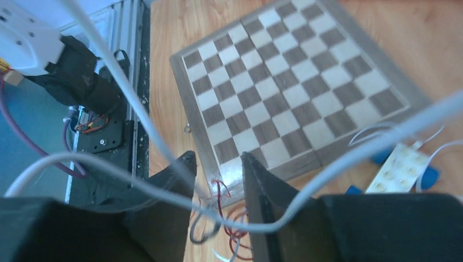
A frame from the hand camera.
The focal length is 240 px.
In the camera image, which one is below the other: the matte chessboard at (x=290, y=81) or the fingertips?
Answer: the fingertips
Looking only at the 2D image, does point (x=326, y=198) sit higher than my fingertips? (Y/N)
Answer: N
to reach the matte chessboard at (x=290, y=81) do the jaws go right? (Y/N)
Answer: Y
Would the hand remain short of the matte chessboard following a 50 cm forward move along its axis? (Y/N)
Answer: N
